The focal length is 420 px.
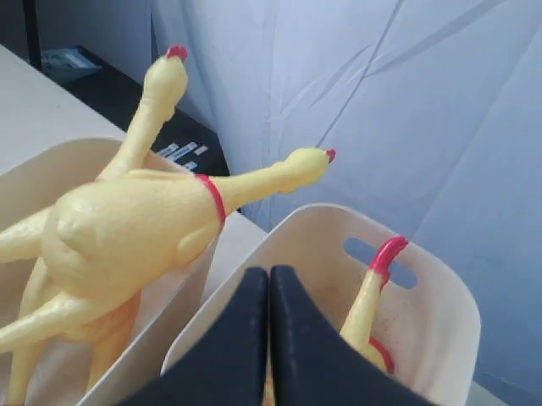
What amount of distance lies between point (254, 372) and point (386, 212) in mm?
536

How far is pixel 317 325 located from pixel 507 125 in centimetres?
42.4

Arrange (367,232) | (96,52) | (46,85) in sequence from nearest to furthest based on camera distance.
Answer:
(367,232), (46,85), (96,52)

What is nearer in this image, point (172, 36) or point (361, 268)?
point (361, 268)

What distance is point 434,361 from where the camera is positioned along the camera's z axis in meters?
0.35

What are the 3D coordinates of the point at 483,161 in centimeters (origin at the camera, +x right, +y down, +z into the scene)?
(23.3, -2.6, 46.1)

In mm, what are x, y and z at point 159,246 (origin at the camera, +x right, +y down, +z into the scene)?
(-75, 42, 284)

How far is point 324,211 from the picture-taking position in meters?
0.39

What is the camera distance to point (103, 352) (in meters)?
0.33

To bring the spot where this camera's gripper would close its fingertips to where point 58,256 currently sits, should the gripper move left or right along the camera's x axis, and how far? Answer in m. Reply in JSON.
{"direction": "left", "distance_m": 0.130}

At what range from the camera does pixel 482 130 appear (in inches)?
17.53

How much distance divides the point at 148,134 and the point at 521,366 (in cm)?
56.3

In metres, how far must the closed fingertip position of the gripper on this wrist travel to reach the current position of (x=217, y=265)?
0.38

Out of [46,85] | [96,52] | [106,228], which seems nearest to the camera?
[106,228]

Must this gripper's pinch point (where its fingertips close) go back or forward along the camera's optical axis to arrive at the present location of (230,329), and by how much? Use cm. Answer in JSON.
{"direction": "back", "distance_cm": 3.7}

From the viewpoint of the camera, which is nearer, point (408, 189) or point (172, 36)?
point (408, 189)

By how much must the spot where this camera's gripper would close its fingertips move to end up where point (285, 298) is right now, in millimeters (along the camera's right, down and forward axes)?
(4, -6, -25)

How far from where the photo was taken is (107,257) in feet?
0.86

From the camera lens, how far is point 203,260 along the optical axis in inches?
13.12

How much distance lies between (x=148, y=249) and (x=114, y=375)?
7.8 cm

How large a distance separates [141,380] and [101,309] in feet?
0.26

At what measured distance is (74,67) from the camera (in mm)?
1116

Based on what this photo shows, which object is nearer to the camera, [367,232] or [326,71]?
[367,232]

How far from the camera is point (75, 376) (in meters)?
0.37

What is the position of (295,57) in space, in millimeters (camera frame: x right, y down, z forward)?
(35, -170, 556)

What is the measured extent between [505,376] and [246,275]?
2.078 feet

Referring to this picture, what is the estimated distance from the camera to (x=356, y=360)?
0.07m
